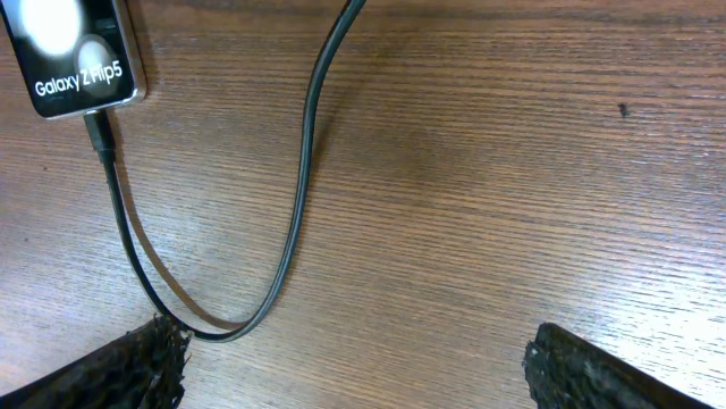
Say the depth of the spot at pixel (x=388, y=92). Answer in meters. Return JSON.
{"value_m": 0.143}

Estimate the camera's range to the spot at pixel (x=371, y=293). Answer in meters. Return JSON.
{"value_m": 0.167}

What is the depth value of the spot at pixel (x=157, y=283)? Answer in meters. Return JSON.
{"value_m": 0.205}

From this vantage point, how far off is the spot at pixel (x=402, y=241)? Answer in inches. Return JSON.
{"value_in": 6.2}

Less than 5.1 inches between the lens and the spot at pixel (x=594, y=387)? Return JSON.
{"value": true}

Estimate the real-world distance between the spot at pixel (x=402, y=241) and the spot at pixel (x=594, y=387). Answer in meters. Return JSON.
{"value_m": 0.092}

